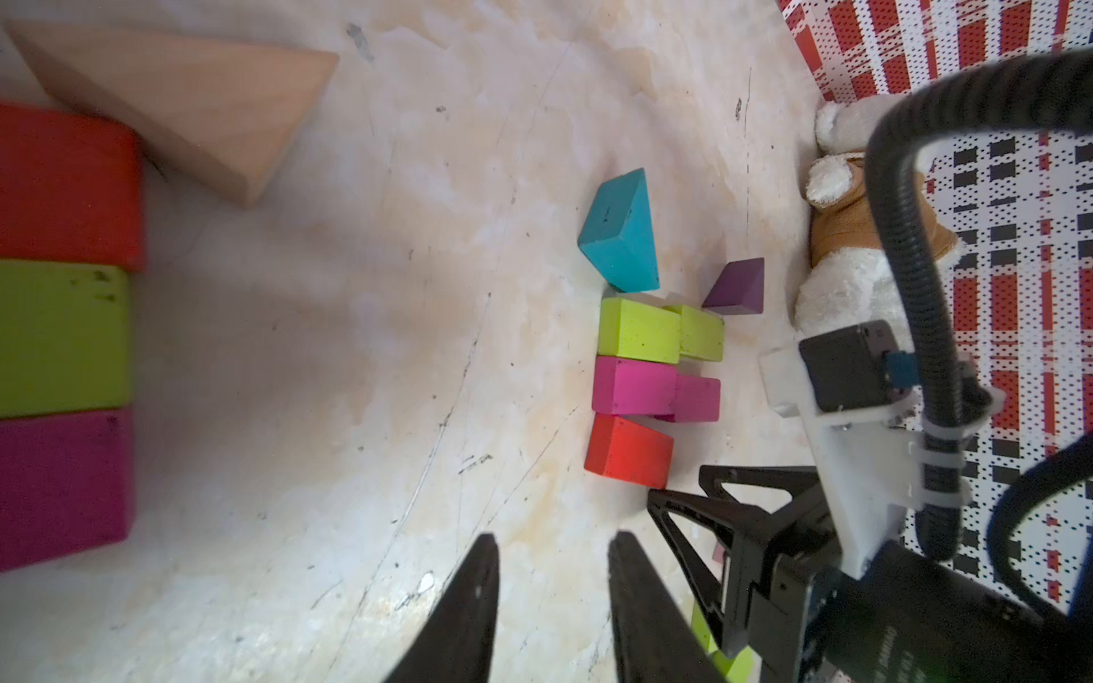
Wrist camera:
Q: xyz of the white bracket relative to the camera, in centimetres, axes x right, y down, z forward.
A: [12.5, 4.9, 16.0]
Q: Compute the position of the teal triangle relative to the camera in centimetres. Axis convention: x right, y down, z forward.
A: [3.3, -4.7, 18.1]
